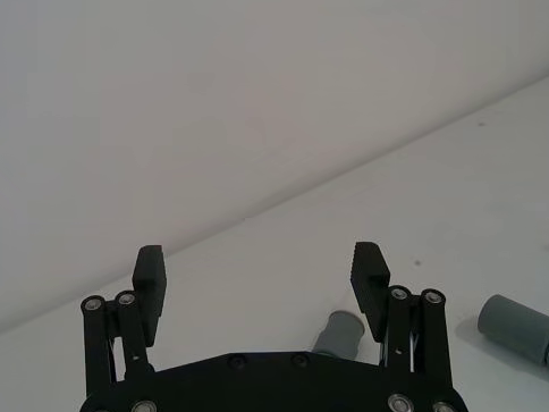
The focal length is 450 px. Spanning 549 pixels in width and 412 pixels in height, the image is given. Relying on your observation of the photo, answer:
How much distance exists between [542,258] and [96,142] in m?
0.373

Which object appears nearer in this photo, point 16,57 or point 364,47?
point 16,57

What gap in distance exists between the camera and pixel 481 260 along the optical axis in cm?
35.3

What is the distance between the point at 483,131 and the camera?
1.822ft

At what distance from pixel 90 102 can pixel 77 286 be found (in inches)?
6.96

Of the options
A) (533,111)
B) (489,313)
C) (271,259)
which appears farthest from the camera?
(533,111)

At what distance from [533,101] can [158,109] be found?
0.501 m

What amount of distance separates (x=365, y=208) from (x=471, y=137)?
199 mm

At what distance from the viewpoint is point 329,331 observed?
0.979 feet

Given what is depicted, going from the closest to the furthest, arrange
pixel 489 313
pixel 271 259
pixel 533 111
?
pixel 489 313
pixel 271 259
pixel 533 111

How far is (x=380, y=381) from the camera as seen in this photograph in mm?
106

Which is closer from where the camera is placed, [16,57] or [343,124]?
[16,57]

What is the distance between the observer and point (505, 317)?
10.91 inches

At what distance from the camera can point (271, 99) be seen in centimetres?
46.5

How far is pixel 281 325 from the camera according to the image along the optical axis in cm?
33.4

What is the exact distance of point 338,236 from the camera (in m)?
0.409

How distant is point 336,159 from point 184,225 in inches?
7.76

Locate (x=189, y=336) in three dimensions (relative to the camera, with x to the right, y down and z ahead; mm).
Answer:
(-63, 96, 327)

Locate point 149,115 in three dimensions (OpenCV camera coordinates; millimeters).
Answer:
(-114, -82, 397)

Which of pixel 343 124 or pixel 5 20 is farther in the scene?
pixel 343 124

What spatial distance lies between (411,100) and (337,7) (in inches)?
6.32

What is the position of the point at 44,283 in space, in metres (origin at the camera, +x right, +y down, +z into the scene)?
(-0.214, 0.072, 0.402)

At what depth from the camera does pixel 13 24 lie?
31.3 cm
